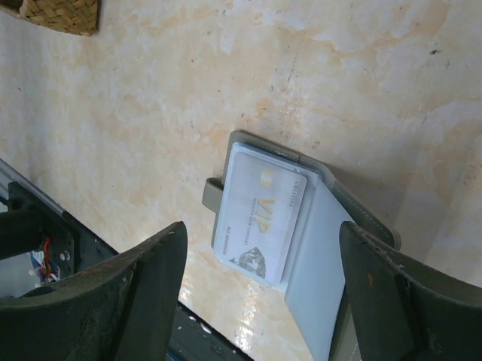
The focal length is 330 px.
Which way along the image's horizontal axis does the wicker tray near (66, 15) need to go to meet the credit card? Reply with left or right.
right
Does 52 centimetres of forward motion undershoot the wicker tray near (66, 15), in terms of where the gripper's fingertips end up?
No.
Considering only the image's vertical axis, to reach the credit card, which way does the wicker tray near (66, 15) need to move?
down
